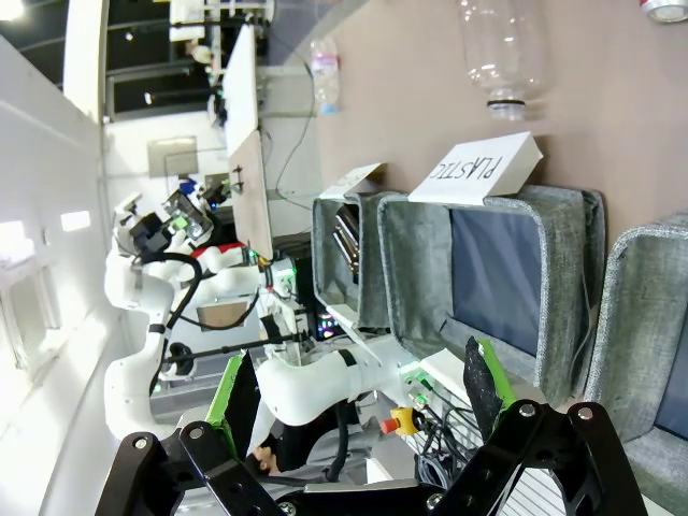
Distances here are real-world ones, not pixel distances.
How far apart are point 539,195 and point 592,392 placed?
0.184 metres

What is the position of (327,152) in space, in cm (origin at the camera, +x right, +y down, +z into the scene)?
(-3.9, -27.1, 92.2)

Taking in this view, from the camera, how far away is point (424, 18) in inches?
19.21

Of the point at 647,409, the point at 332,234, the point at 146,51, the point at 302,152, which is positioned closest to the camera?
the point at 647,409

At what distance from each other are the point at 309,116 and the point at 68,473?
115.00 inches

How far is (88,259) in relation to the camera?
388.3 centimetres

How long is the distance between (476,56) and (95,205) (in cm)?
531.0

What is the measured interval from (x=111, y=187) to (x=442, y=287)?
19.248 feet

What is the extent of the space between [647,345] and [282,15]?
450.5 centimetres

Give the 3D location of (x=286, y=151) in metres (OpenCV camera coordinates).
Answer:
(-0.310, -0.618, 2.072)

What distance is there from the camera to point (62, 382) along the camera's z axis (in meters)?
2.466

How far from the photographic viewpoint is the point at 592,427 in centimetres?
8.5

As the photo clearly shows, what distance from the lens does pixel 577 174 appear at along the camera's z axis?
329 millimetres

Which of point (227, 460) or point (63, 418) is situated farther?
point (63, 418)

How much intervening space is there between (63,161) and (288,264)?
3.228 meters

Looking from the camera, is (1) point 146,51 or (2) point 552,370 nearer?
(2) point 552,370

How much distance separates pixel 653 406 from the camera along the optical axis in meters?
0.256

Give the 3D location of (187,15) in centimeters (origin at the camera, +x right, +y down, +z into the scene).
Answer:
(-187.0, -298.8, 379.6)

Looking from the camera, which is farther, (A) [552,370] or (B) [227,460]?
(A) [552,370]

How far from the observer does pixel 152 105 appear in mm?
5156

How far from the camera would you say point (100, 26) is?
4269mm

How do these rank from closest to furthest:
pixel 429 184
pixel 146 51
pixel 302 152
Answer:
pixel 429 184 < pixel 302 152 < pixel 146 51

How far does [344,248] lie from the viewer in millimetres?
798
